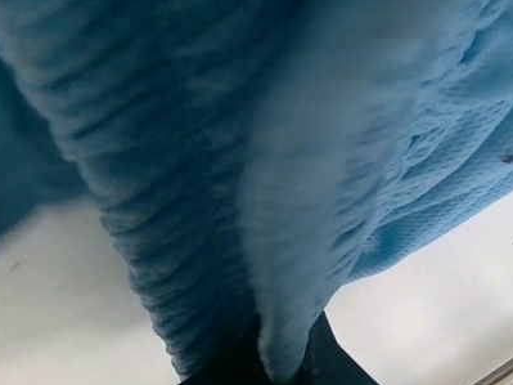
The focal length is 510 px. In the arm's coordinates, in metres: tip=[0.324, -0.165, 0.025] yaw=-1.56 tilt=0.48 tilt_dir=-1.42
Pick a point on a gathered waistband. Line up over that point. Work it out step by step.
Gathered waistband: pixel (225, 180)
Going straight down, the gripper lands at: (273, 270)
Gap right in the image: about -0.016 m
Gap up in the image: about 0.060 m
Image right, in the arm's axes = (cos(yaw), sin(yaw)) = (cos(-1.56), sin(-1.56)) = (0.011, -1.000)
Image up, in the arm's axes = (-sin(yaw), cos(yaw)) = (1.000, 0.011)
Move = gap right * image right + gap up * image up = -0.016 * (0.011, -1.000) + 0.060 * (1.000, 0.011) = (0.060, 0.017) m
Target = tip + move = (0.324, -0.165) + (0.060, 0.017) = (0.384, -0.148) m
Length of the move = sqrt(0.060^2 + 0.017^2) = 0.062 m
Already lined up (within 0.02 m)? 0.062 >= 0.02, so no
